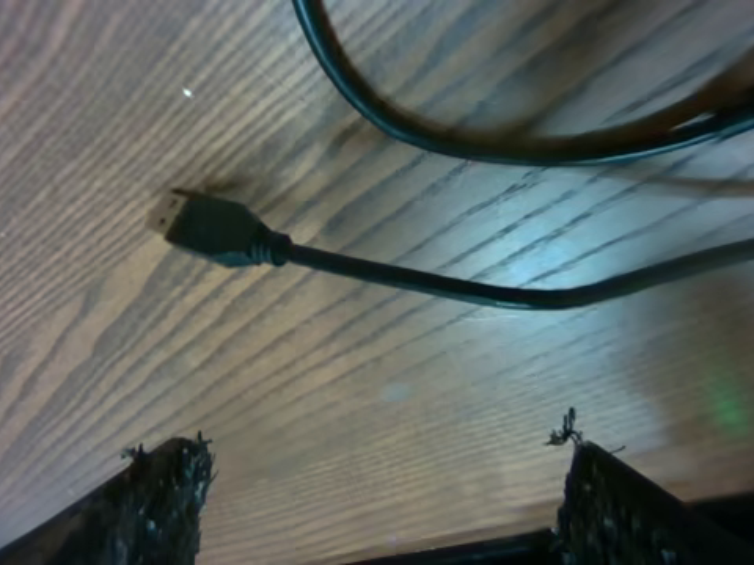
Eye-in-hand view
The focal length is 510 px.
(1) What is the depth value of the plug at 209,225?
Solution: 5 inches.
